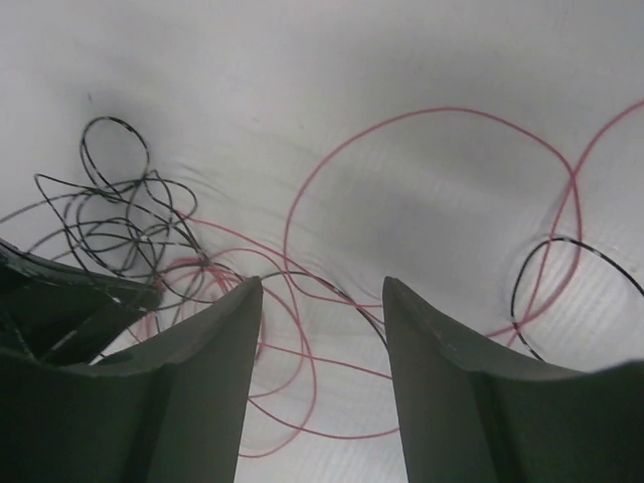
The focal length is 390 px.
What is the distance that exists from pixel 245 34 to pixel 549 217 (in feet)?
0.62

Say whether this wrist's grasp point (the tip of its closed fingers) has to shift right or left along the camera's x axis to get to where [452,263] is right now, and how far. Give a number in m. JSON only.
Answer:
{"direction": "right", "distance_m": 0.065}

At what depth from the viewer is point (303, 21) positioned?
211mm

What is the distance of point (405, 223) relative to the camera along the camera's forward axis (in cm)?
20.1

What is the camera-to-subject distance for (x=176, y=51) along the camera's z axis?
0.24 metres

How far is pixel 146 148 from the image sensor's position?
0.854ft

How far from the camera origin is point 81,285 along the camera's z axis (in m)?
0.21

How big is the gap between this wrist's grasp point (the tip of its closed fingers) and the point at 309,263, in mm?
75

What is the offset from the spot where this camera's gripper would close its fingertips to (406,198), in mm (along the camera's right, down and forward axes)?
(43, -42, 50)

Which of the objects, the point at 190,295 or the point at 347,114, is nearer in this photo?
the point at 347,114

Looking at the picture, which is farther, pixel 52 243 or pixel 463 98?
pixel 52 243

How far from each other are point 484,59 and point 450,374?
162 millimetres

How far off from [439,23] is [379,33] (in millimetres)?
29

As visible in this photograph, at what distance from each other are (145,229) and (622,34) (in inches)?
10.93

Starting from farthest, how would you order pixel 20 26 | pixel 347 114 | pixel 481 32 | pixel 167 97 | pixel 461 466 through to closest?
pixel 20 26, pixel 167 97, pixel 347 114, pixel 481 32, pixel 461 466

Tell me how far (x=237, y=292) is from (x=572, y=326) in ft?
0.49

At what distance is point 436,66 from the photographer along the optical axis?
188 millimetres

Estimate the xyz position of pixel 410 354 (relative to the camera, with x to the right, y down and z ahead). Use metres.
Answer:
(0.024, 0.030, 0.107)

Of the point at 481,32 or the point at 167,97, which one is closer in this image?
the point at 481,32

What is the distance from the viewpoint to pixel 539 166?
176 mm

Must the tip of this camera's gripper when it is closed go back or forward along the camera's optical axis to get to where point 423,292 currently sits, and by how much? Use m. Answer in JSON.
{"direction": "forward", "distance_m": 0.052}

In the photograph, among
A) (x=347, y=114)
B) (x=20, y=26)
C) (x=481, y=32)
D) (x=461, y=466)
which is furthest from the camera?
(x=20, y=26)

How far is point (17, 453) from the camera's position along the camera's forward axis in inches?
1.49

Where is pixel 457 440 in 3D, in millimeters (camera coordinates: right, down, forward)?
(24, 34, 69)

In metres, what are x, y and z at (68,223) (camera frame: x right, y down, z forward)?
(-0.194, -0.017, 0.296)

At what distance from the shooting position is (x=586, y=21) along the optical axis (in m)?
0.16

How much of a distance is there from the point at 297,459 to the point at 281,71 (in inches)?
9.04
